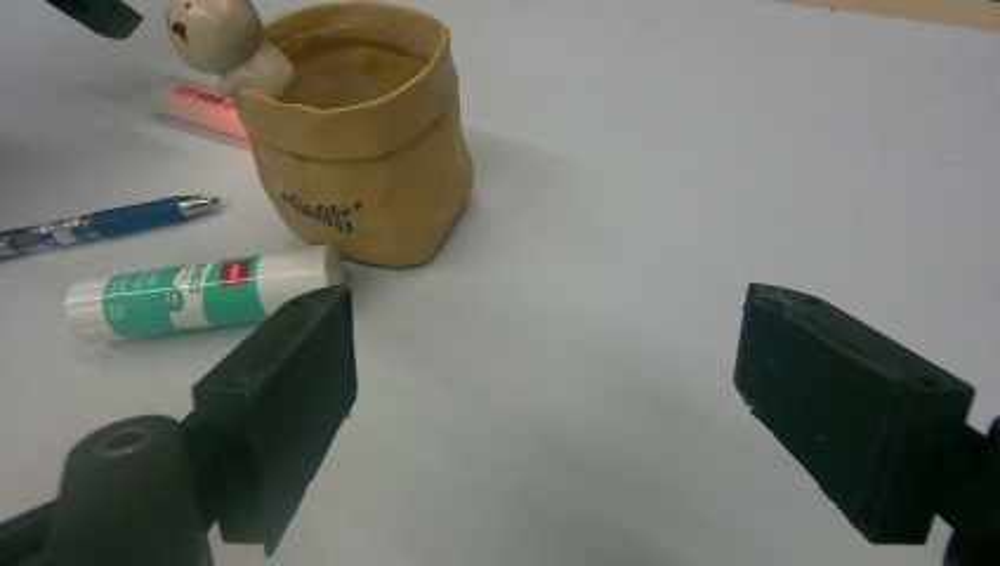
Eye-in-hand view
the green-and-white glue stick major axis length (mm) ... 98
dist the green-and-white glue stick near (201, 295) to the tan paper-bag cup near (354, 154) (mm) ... 78
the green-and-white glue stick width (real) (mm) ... 22
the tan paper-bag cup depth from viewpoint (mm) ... 161
